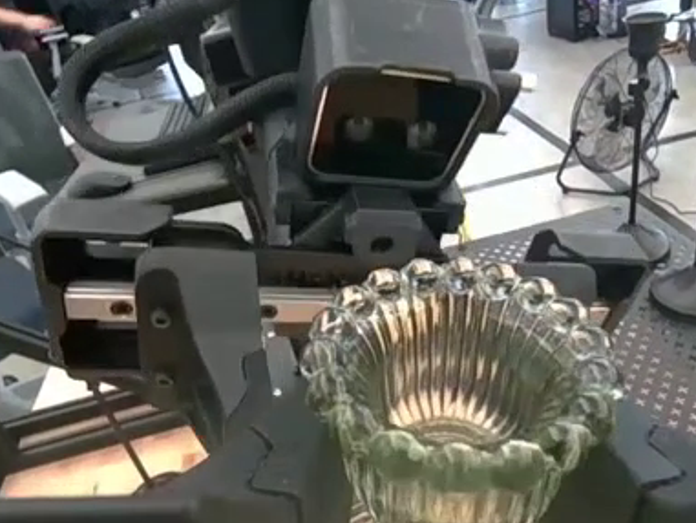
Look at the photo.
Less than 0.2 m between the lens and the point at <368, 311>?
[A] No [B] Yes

[B]

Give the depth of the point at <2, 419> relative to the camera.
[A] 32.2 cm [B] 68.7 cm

[B]

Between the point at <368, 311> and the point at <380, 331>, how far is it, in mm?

4 mm

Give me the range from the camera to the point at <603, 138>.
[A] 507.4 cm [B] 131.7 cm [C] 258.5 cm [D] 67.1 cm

[C]

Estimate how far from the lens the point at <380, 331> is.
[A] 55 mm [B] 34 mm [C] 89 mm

[C]

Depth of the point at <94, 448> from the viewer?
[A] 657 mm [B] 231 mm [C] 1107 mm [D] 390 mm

[A]

